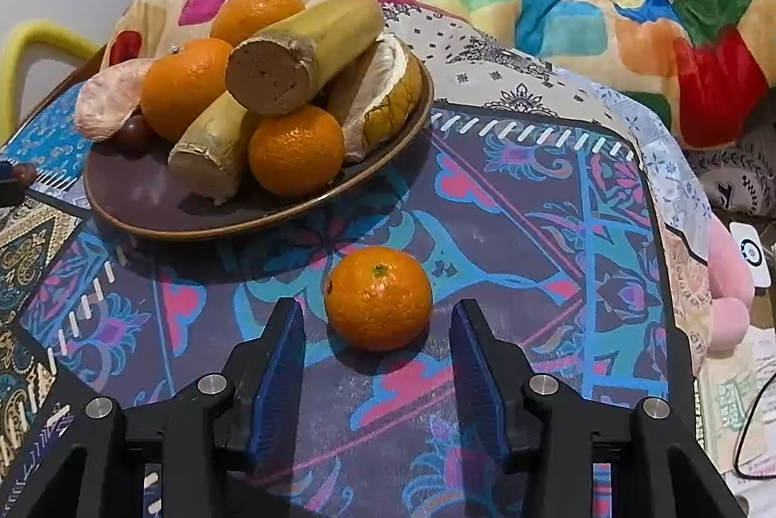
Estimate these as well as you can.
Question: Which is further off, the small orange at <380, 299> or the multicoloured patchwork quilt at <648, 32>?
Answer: The multicoloured patchwork quilt.

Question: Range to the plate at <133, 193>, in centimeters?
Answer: 16.6 cm.

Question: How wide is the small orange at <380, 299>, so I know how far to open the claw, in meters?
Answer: 0.032 m.

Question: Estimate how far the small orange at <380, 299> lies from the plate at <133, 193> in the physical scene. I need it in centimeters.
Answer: 13.7 cm.

